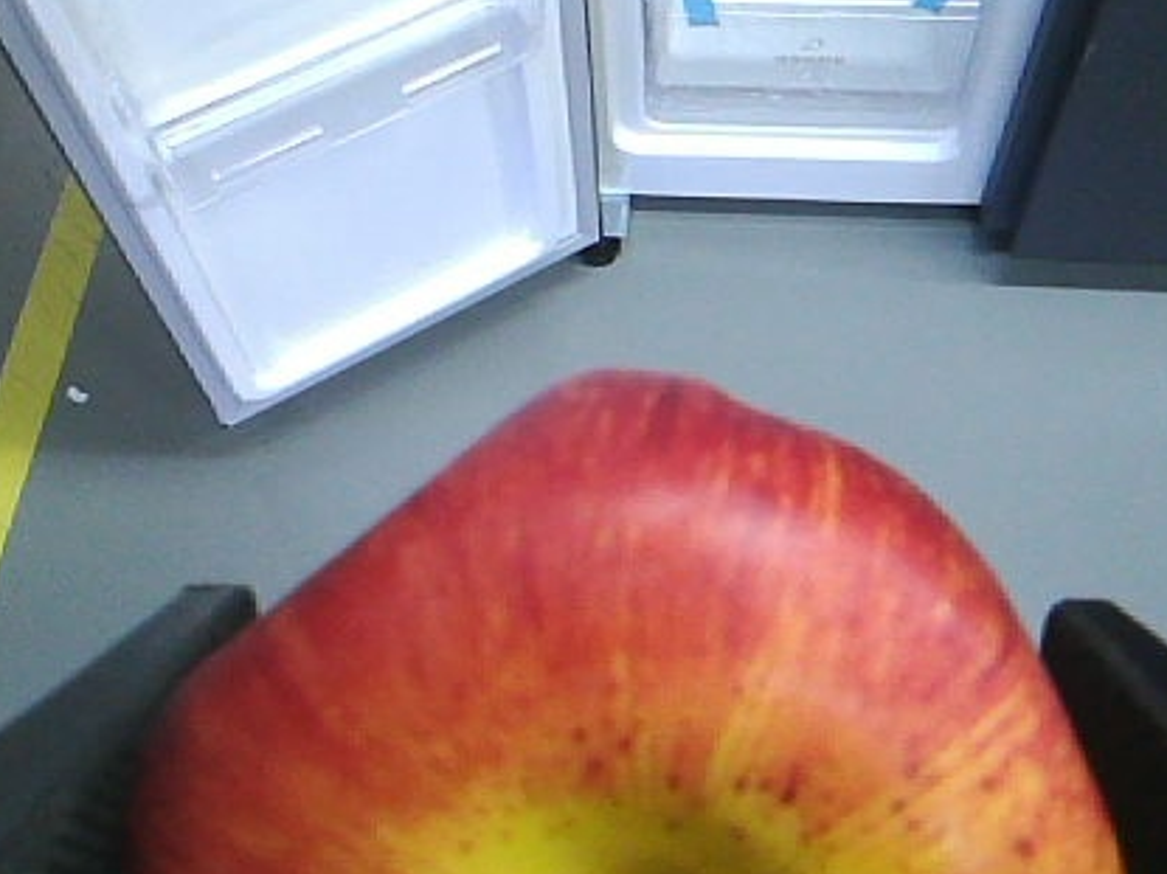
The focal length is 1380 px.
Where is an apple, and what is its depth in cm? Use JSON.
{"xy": [656, 748], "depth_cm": 8.8}
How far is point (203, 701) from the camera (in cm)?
9.6
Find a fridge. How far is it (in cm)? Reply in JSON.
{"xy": [364, 4], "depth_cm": 91.4}
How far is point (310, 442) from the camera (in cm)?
123.3
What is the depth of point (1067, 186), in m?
1.184
